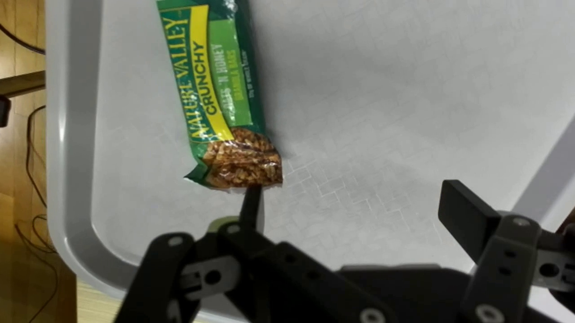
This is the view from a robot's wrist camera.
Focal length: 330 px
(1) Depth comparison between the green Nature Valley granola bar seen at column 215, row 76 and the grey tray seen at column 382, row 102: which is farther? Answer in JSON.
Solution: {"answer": "grey tray"}
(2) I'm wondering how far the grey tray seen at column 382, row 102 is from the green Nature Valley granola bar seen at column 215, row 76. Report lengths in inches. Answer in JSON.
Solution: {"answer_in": 3.7}
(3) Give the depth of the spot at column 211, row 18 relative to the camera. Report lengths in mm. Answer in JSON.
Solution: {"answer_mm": 151}
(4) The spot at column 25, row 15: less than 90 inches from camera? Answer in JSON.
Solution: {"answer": true}
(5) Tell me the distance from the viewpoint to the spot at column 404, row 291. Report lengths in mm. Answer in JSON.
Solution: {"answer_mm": 89}
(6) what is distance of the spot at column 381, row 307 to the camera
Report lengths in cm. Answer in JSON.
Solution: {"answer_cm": 7.4}
